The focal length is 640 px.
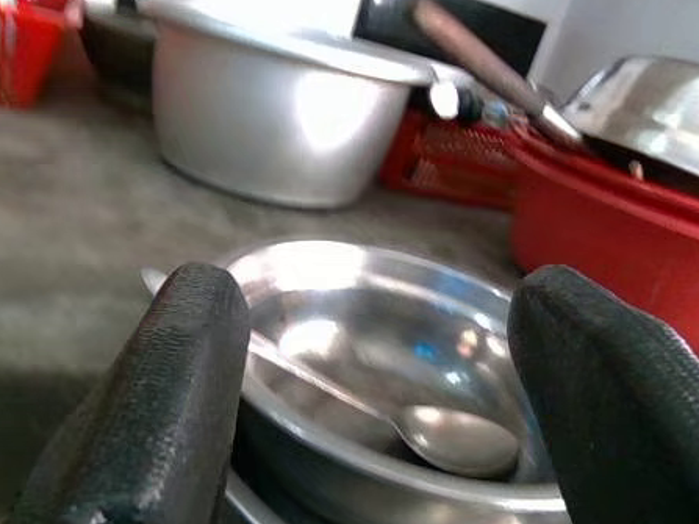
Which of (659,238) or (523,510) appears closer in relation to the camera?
(523,510)

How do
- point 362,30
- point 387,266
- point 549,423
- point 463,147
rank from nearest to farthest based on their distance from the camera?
point 549,423 < point 387,266 < point 463,147 < point 362,30

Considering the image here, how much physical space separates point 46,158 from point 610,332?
0.43m

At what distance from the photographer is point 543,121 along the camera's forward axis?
393 mm

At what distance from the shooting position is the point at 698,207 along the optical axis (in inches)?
14.59

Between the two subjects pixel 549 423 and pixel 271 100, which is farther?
pixel 271 100

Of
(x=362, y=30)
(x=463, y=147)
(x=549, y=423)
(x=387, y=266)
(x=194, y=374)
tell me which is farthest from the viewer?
(x=362, y=30)

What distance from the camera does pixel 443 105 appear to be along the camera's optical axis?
1.681 feet

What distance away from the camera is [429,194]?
638 millimetres

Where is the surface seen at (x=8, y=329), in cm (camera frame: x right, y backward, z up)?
(-13.4, -24.5, -2.6)

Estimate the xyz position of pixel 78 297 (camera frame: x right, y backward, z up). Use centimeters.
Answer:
(-12.2, -28.2, -1.6)

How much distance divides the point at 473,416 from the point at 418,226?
29.3 cm

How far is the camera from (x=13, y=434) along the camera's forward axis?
239 mm

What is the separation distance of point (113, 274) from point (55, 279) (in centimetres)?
2.8

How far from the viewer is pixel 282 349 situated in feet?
0.83

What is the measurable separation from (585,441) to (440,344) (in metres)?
0.20

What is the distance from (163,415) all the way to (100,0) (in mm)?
738

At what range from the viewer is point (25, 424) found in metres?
0.24

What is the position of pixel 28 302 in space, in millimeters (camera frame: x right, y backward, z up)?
(-137, -266, -17)

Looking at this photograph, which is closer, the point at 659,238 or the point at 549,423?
the point at 549,423

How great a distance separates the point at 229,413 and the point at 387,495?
102 mm

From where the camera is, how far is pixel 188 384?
65 millimetres

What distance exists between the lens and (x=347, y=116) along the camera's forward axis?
0.44 m
